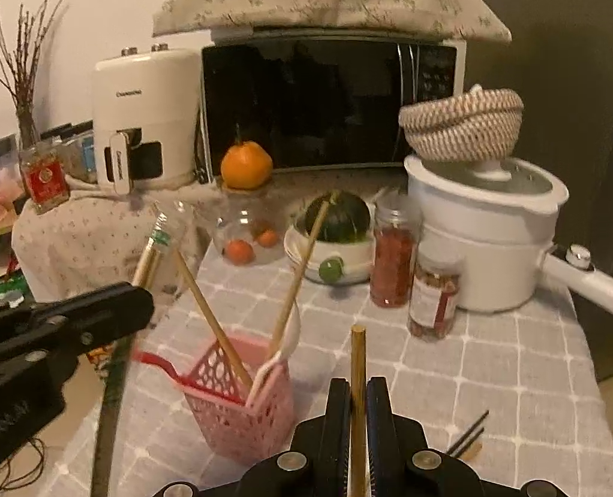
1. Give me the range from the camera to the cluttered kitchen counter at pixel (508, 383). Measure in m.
0.355 m
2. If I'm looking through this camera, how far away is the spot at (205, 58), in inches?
21.4 in
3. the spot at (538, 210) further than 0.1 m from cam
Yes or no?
yes
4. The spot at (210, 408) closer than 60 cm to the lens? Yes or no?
yes
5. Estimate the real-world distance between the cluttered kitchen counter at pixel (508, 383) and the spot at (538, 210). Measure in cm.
20.3 cm
